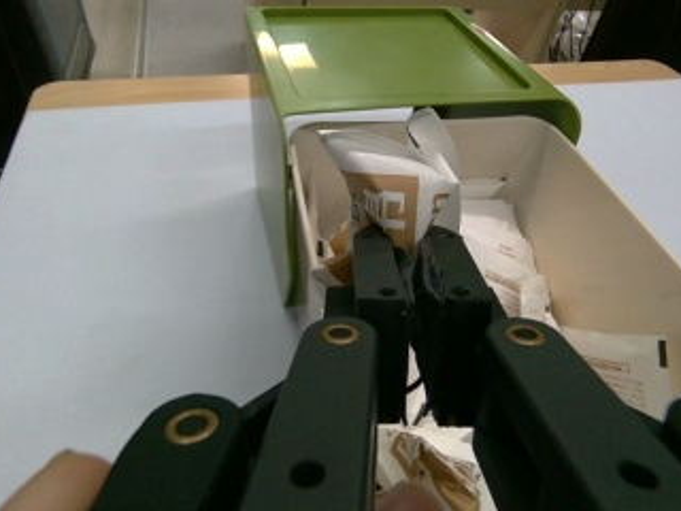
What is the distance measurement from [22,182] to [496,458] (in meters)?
0.378

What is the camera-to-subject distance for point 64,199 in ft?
1.081

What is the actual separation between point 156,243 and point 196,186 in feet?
0.205

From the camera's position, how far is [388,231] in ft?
0.375

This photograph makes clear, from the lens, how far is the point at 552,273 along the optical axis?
0.231 metres

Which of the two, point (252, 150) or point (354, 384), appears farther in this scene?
point (252, 150)

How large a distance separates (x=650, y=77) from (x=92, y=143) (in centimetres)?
62.9

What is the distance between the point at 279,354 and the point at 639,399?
0.560 feet

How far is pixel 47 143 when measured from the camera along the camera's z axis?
0.371m

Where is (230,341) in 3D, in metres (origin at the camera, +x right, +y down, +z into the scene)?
(-0.061, 0.048, 0.260)

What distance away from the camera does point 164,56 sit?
1.812 meters

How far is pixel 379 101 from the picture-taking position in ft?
0.652

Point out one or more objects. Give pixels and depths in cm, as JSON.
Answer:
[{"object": "cream drawer", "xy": [641, 277], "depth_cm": 17.9}, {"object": "crumpled brown-and-white sachet", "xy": [388, 192], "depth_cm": 10.9}]

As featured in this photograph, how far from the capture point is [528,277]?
8.39 inches

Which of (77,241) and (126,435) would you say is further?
(77,241)

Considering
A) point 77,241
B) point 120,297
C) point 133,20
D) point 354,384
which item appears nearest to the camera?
point 354,384

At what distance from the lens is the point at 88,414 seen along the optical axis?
0.227 meters

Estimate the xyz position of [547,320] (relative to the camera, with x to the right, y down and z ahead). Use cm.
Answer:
(8.6, 2.7, 18.8)
